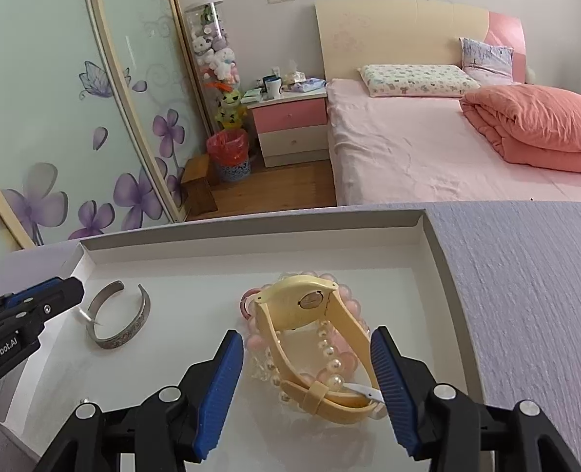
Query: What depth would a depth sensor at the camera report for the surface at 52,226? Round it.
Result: The depth is 77 centimetres.
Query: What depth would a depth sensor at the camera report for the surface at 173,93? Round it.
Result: The depth is 158 centimetres.
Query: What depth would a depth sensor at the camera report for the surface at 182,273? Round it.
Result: The depth is 24 centimetres.
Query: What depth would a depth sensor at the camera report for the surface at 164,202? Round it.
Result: The depth is 150 centimetres.
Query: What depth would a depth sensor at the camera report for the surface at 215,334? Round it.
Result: The depth is 19 centimetres.
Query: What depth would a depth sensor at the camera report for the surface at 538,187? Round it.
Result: The depth is 72 centimetres.
